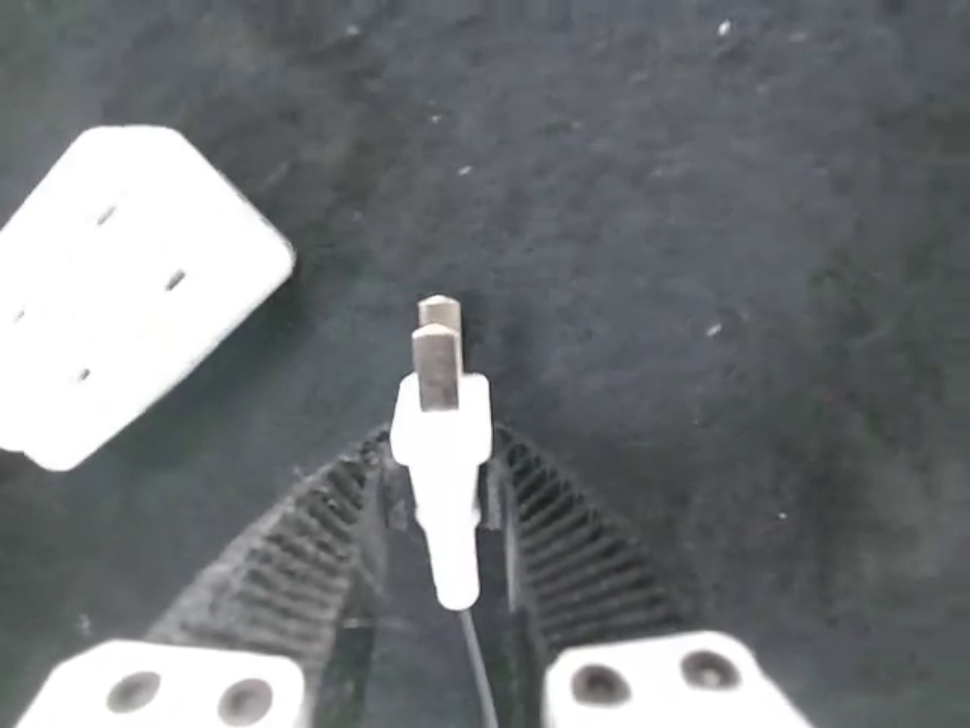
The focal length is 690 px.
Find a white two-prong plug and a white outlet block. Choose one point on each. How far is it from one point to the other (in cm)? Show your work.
White two-prong plug: at (441, 524), depth ≈ 11.5 cm
White outlet block: at (129, 296), depth ≈ 9.4 cm
Offset in the image plane ≈ 5.5 cm
Depth offset = 11.5 − 9.4 = 2.1 cm
Straight-line distance = √(offset in the image plane² + depth offset²) = √(5.5² + 2.1²) = 5.9 cm
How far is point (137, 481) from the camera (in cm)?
12.6
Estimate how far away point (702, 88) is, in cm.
10.2
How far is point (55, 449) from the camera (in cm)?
10.5
